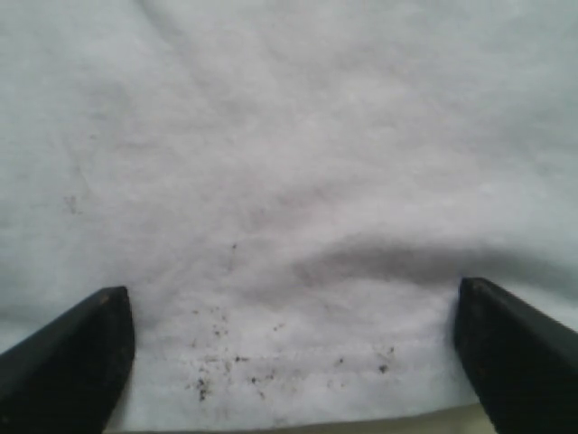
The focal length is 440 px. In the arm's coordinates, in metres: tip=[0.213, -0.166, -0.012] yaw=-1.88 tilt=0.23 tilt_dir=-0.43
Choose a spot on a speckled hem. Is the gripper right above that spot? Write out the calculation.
Speckled hem: pixel (289, 353)
Where the gripper would land: (293, 310)
Error right in the image ≈ 0.000 m
Error up in the image ≈ -0.012 m
Image right, in the arm's axes = (cos(yaw), sin(yaw)) = (cos(-1.88), sin(-1.88)) = (-0.304, -0.953)
Image up, in the arm's axes = (-sin(yaw), cos(yaw)) = (0.953, -0.304)
Move = error right × image right + error up × image up = 0.000 × (-0.304, -0.953) + (-0.012) × (0.953, -0.304) = (-0.011, 0.004) m
New position = tip + move = (0.213, -0.166) + (-0.011, 0.004) = (0.202, -0.162) m
Length of the move = √((-0.011)² + 0.004²) = 0.012 m
Lined up (within 0.02 m)? 0.012 < 0.02, so yes
